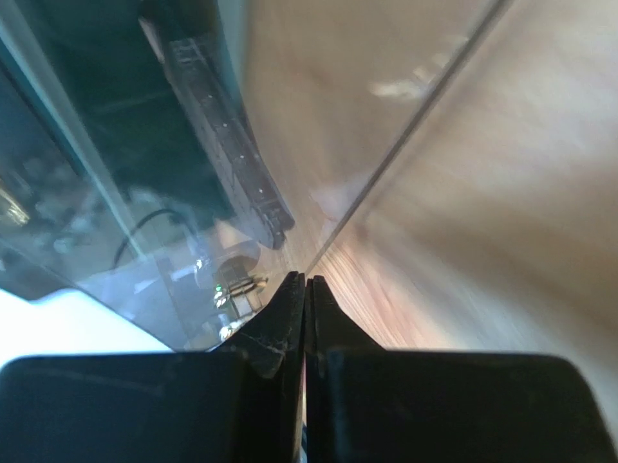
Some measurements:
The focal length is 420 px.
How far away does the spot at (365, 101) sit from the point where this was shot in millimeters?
119 millimetres
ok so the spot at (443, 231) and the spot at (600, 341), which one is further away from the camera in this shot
the spot at (443, 231)
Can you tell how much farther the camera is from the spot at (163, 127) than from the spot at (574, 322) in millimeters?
126 millimetres
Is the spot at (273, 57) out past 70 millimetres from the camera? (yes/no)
yes
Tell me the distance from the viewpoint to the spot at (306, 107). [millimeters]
157 millimetres
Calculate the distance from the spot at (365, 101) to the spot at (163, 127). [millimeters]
129 millimetres
